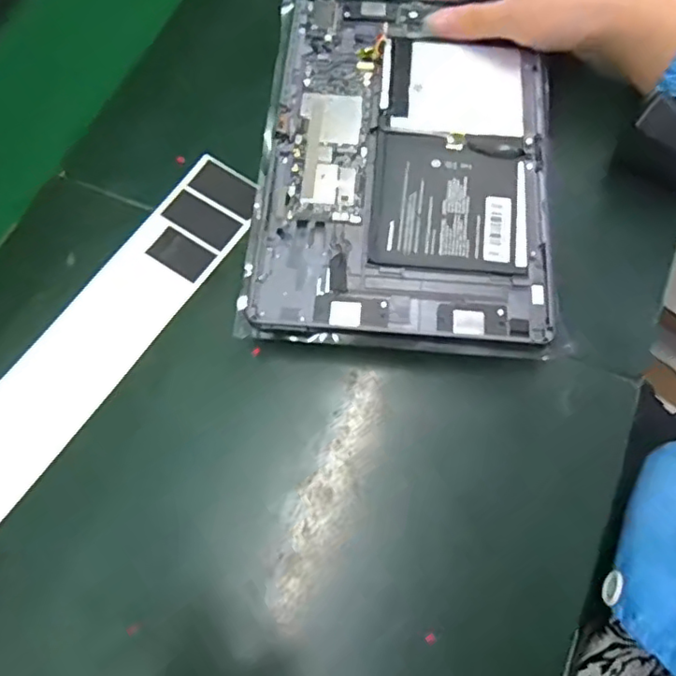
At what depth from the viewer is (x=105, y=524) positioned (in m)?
0.334

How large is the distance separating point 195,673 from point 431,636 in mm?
121

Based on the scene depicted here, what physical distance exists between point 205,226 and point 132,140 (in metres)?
0.091

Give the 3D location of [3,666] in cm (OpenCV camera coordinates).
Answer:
(-16.4, 16.1, 29.3)

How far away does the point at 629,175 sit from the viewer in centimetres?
38.9

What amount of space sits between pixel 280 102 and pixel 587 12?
20.0cm

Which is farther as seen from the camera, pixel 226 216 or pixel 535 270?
pixel 226 216

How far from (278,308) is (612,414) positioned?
19.7cm

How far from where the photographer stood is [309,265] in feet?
1.131

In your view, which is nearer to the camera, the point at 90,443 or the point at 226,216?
the point at 90,443

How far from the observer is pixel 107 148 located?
41.2cm

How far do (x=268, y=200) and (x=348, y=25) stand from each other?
0.152 metres

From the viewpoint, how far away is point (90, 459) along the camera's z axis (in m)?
0.341

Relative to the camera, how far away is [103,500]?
1.106 ft

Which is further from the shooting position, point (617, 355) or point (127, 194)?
point (127, 194)

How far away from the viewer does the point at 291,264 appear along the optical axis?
34.4 cm

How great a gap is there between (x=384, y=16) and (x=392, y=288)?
211mm

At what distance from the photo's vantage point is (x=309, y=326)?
328 mm

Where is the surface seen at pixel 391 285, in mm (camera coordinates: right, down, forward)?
(30, -30, 339)

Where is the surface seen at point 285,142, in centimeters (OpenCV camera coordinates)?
(-3.2, -12.2, 37.7)

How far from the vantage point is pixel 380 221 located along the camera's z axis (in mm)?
355
